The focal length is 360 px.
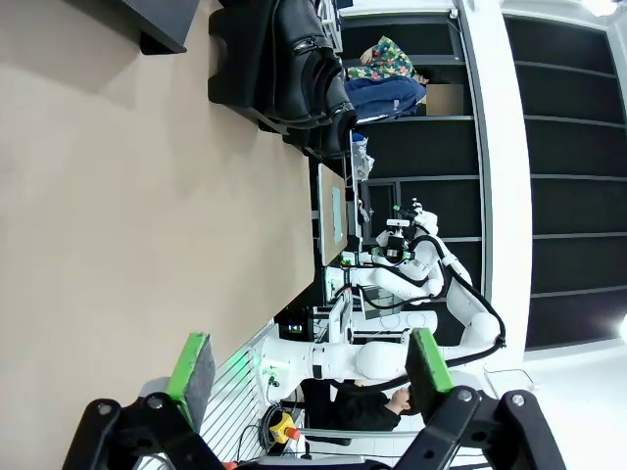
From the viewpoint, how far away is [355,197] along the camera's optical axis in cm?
431.7

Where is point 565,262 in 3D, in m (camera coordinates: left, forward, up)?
(-3.555, 4.113, -0.316)

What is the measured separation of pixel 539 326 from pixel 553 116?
299.5 cm

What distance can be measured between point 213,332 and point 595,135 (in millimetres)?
5661

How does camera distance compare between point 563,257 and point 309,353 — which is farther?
point 563,257

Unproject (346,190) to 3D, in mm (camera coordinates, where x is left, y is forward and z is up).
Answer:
(-417, 4421, 628)

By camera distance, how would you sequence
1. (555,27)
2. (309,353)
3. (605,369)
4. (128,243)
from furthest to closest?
(555,27)
(605,369)
(309,353)
(128,243)

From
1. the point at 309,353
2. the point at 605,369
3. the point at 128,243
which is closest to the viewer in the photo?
the point at 128,243

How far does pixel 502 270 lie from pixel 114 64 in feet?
15.962

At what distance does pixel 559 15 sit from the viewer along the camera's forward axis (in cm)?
363.1

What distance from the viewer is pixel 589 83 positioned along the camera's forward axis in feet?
12.344

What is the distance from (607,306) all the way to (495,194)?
2616mm

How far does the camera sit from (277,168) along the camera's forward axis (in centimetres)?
83.0

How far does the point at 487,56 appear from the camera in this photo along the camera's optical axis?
4.126 meters

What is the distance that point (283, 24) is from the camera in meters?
0.470

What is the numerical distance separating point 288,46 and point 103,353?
1.517ft

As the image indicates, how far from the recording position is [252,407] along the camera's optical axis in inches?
36.65

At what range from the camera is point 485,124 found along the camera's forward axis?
425.3 centimetres

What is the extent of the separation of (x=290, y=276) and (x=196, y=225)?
0.470 meters

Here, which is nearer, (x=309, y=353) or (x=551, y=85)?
(x=309, y=353)

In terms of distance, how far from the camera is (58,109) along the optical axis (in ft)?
0.725

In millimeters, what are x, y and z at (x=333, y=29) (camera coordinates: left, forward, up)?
(-239, 3653, 2464)

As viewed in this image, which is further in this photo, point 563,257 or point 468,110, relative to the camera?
point 468,110
